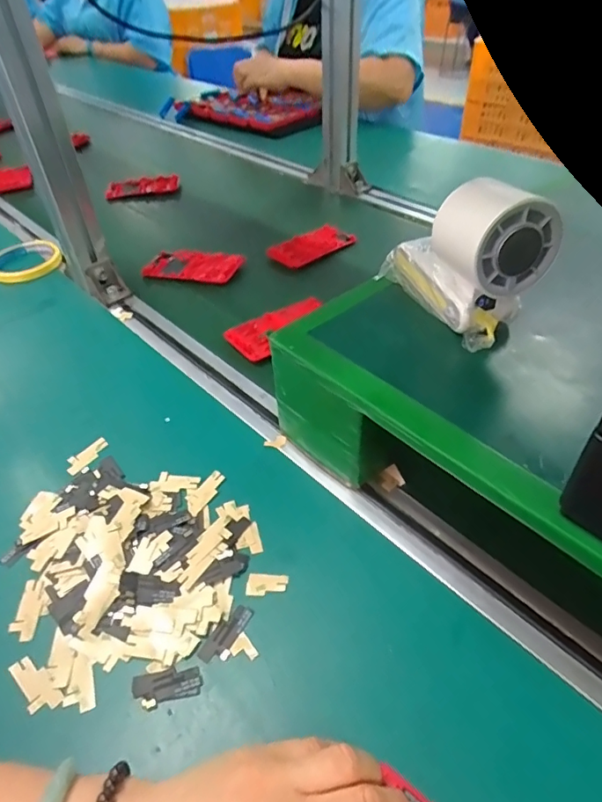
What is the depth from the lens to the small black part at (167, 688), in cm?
29.9
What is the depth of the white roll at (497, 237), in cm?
32.0
